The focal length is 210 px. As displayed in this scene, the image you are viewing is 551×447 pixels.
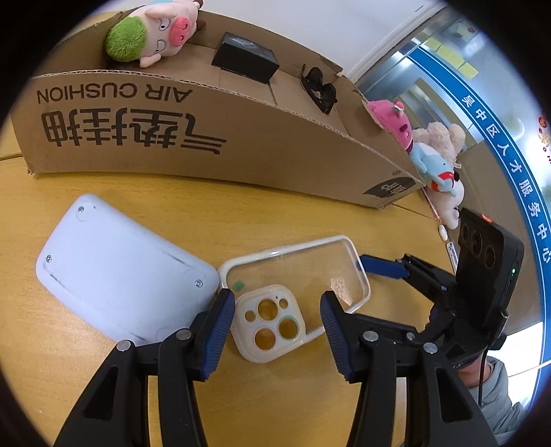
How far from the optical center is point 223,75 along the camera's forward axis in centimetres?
23.1

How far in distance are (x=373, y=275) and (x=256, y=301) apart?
0.162 metres

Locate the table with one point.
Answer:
(153, 410)

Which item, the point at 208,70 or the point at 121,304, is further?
the point at 208,70

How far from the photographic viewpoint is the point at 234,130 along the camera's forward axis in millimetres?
113

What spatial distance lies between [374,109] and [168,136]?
53.2cm

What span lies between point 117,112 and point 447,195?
0.711m

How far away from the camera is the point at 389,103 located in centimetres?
40.2

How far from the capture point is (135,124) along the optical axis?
0.086m

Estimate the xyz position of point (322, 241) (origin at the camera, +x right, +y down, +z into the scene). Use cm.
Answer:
(4.3, 0.3, 19.8)

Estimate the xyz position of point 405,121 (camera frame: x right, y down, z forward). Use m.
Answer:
(0.311, -0.284, 0.386)

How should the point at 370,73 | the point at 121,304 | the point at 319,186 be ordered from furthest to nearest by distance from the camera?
1. the point at 370,73
2. the point at 319,186
3. the point at 121,304

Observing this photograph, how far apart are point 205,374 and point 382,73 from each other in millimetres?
1194

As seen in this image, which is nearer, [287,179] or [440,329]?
[440,329]

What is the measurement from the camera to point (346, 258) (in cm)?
21.2

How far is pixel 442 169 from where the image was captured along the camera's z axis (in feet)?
1.345

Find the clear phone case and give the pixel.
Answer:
(296, 292)

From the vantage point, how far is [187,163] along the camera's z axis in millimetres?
133

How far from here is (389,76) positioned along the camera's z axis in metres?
0.691
